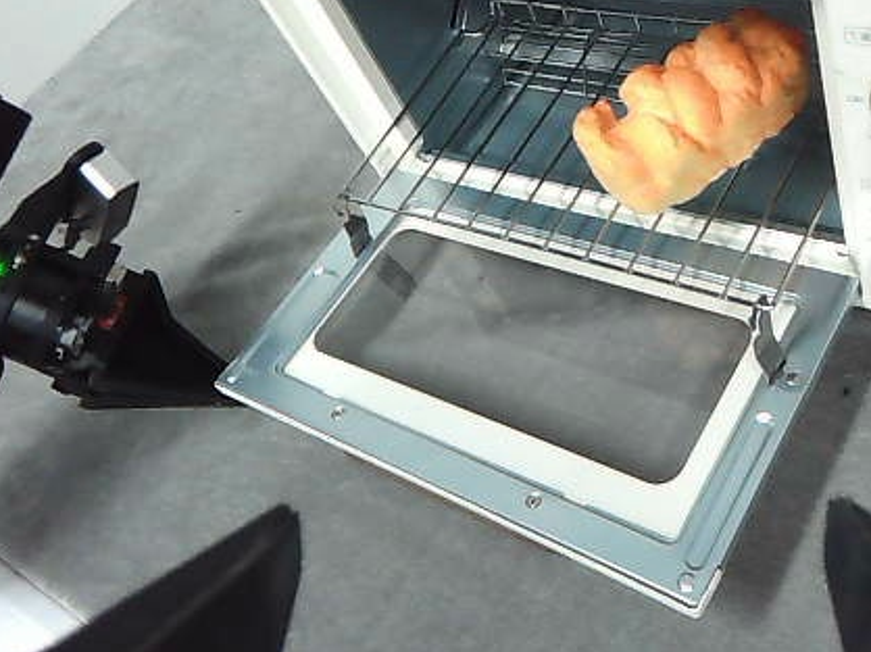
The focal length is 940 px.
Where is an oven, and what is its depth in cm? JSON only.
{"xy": [582, 367], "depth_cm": 48.1}
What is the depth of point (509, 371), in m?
0.495
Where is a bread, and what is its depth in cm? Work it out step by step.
Position in the image: (726, 90)
Opposite edges: (598, 180), (801, 34)
Size in the image = √((801 - 598)² + (180 - 34)²) = 250 px
Physical size ≈ 10.3 cm
Depth = focal length · physical size / size in the image = 940 · 10.3 / 250 = 38.7 cm
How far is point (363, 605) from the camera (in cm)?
43.7
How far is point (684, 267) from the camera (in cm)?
46.0
